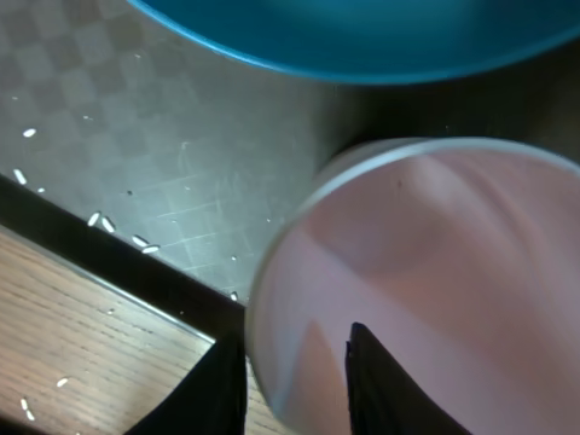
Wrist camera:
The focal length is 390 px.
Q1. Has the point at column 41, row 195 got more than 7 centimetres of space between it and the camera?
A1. yes

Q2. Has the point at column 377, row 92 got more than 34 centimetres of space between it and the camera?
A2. no

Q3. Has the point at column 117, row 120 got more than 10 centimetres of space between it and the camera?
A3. yes

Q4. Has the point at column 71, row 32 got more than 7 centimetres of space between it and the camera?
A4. yes

